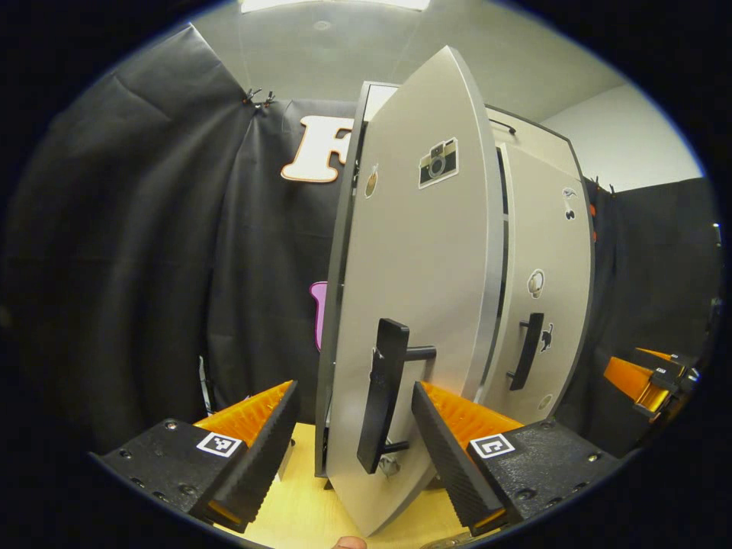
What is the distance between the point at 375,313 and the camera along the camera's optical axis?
22.2 centimetres

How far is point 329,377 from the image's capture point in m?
0.316

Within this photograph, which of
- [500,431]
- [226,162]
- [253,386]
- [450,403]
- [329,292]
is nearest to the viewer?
[500,431]

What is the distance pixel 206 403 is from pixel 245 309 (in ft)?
1.213

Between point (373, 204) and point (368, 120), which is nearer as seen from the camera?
point (373, 204)

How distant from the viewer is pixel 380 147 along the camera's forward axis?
10.34 inches

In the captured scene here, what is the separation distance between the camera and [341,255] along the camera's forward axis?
321 mm

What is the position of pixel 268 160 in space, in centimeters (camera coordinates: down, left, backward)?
(-40.4, 30.1, -63.8)

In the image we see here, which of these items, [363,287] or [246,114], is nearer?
[363,287]

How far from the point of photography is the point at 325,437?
0.332 m

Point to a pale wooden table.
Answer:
[300, 518]

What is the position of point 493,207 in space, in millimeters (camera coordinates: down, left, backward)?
(-40, -67, -111)

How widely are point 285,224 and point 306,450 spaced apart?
30.21 inches

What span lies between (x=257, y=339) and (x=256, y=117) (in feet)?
2.886

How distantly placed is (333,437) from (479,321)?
1.126 feet

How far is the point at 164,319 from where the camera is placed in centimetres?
39.1

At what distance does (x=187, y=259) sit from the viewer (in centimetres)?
46.4

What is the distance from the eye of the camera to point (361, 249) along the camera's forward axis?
27.7 cm
